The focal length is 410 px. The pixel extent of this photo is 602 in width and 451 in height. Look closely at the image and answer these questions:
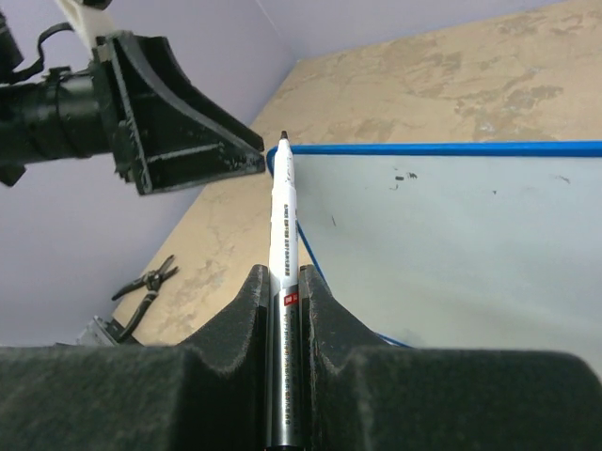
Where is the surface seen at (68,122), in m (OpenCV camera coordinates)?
(-0.158, -0.070, 0.271)

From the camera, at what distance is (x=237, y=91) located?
902 millimetres

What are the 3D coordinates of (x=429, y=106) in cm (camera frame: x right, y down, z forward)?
(18.6, -17.3, 59.9)

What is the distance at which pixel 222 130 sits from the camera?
27.3 cm

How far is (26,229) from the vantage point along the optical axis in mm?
669

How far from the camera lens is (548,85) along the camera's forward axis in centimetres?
49.7

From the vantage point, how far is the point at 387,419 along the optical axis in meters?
0.034

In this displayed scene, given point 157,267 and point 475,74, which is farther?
point 157,267

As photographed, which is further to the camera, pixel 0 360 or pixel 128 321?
pixel 128 321

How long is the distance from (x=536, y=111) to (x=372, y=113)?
25.0 centimetres

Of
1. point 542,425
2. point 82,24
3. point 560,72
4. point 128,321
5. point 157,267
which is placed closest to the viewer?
point 542,425

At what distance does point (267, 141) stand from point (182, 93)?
19.51 inches

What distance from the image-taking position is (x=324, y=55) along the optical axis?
0.908 metres

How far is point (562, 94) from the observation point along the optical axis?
0.479m

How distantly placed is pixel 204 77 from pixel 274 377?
2.770 ft

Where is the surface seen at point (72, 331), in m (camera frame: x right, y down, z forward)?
(-0.426, 0.197, 0.742)

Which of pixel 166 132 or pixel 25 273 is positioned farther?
pixel 25 273

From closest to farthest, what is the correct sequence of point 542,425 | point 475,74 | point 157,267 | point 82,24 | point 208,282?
point 542,425 < point 82,24 < point 475,74 < point 208,282 < point 157,267

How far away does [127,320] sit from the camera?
28.04 inches

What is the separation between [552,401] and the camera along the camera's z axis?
35 mm

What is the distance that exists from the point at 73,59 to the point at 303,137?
0.413 metres

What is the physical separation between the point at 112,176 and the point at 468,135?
0.608 meters

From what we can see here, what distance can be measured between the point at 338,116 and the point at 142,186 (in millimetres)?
518
